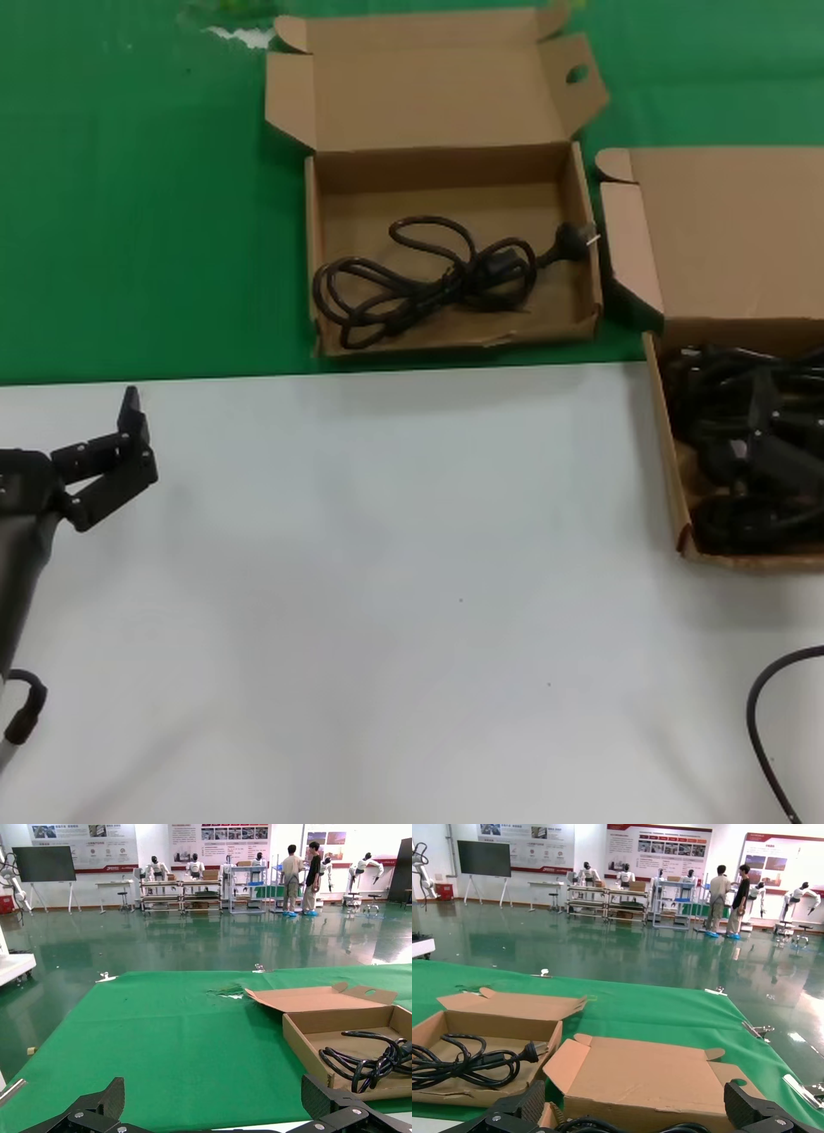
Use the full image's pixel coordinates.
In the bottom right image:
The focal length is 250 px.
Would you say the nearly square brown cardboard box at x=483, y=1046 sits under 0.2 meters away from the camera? No
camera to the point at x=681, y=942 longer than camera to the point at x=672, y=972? Yes
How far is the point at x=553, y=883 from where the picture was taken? 6.1 meters
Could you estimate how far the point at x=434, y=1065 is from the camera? 0.4 meters
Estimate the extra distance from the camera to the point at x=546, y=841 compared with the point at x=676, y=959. 1.9 meters
